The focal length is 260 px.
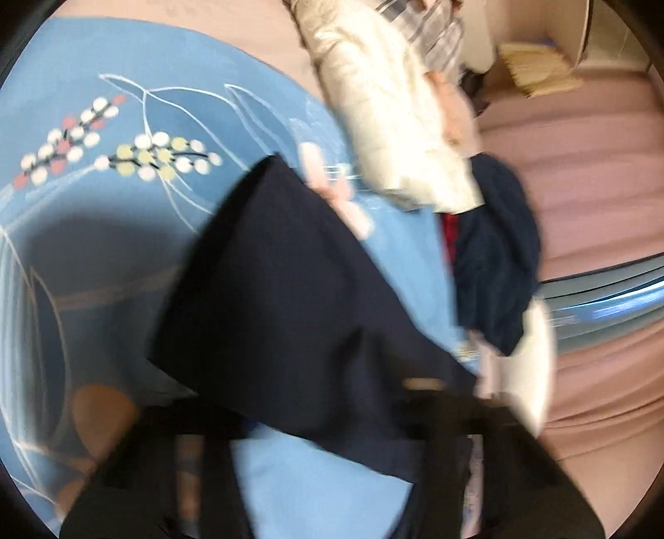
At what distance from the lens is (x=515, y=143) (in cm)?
71.2

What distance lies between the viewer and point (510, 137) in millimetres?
714

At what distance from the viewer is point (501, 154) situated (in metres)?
0.77

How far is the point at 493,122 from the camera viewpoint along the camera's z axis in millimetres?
737

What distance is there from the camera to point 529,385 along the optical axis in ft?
1.56

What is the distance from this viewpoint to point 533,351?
1.581 feet
